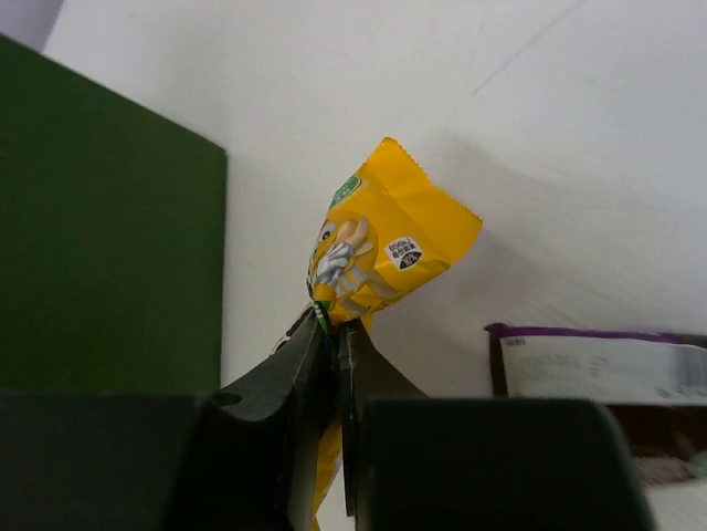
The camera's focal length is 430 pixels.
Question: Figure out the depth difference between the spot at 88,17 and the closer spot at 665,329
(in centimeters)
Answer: 30.8 cm

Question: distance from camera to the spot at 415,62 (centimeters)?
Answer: 21.8 cm

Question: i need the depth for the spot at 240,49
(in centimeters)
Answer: 29.9 cm

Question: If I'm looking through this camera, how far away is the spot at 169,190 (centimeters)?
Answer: 23.6 cm

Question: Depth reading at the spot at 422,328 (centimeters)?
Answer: 19.1 cm

